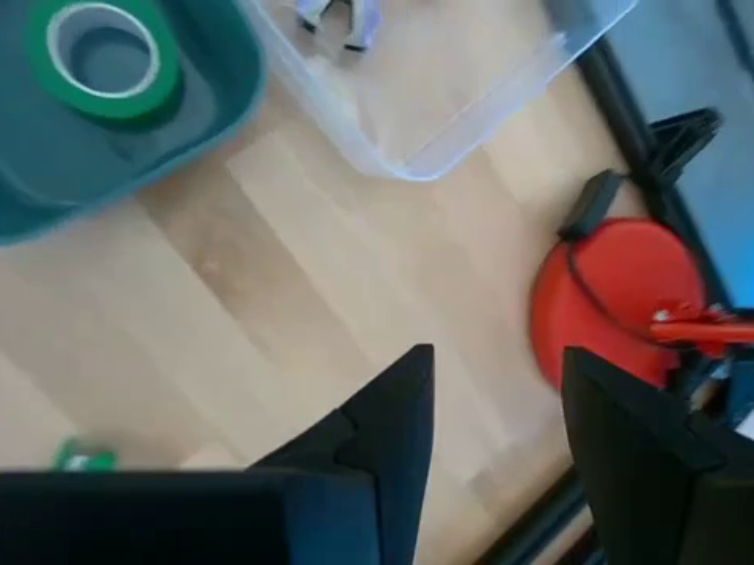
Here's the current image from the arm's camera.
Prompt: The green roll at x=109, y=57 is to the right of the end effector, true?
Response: nope

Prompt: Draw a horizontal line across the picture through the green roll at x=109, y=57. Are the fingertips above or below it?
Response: below

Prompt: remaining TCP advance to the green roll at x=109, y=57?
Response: 7.4 inches

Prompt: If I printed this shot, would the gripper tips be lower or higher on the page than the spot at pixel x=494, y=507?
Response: higher

